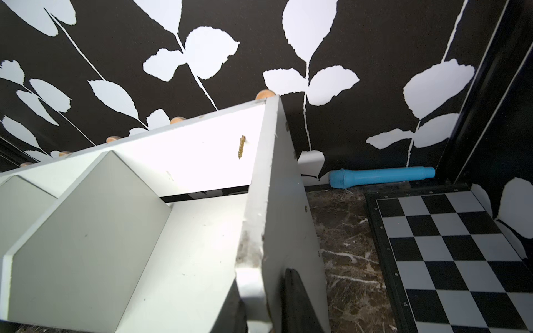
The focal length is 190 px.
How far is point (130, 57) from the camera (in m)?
0.356
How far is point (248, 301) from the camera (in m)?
0.069
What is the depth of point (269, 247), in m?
0.077
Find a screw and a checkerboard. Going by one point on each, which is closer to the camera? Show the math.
Screw: pixel (243, 138), depth ≈ 16.4 cm
Checkerboard: pixel (459, 279), depth ≈ 28.0 cm
Compare the depths: 16.4 < 28.0
Closer to the camera: screw
